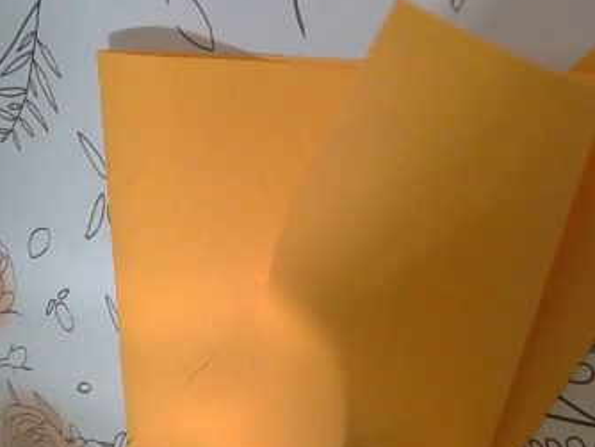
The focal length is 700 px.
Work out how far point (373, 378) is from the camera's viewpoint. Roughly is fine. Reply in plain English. Looking through the camera, point (373, 378) is about 9 centimetres away.
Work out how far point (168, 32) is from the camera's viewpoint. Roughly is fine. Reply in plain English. Looking through the camera, point (168, 32) is about 10 centimetres away.
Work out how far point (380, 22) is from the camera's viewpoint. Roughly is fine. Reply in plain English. Looking through the camera, point (380, 22) is about 8 centimetres away.
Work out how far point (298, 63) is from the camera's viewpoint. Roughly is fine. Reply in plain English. Looking through the camera, point (298, 63) is about 8 centimetres away.
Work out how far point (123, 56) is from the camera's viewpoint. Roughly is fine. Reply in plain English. Looking through the camera, point (123, 56) is about 10 centimetres away.
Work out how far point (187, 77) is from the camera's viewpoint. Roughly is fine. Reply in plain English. Looking through the camera, point (187, 77) is about 9 centimetres away.
